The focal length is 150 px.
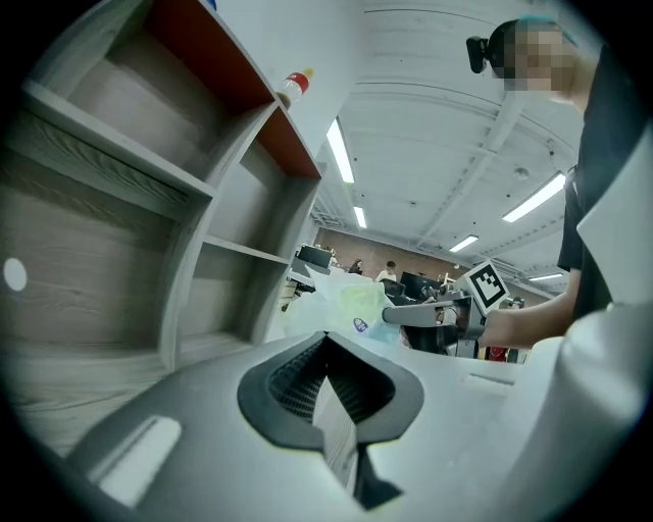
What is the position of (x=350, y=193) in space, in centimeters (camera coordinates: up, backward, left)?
(146.6, -335.8, -55.6)

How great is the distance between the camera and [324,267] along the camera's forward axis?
8.539ft

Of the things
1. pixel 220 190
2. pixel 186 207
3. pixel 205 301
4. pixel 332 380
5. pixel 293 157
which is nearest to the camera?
pixel 332 380

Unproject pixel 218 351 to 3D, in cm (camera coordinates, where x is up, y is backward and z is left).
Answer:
(-24.1, -30.8, 27.3)

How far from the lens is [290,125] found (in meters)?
0.263

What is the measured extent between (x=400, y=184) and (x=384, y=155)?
0.712 metres

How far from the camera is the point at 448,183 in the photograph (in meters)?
1.958

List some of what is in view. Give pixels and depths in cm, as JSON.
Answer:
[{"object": "pack", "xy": [345, 305], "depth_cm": 19.9}]

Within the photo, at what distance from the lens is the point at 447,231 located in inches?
130.87

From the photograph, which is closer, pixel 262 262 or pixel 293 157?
pixel 293 157

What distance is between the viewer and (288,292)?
2.962 m

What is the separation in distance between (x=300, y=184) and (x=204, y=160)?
28.3cm

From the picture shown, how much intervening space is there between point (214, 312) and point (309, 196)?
1.436ft

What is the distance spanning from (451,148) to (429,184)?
0.844 meters

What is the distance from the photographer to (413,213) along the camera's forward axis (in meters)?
3.264

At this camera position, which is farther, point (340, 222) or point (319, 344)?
point (340, 222)

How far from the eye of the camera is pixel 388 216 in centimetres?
388.0

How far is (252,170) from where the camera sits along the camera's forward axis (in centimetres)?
35.5
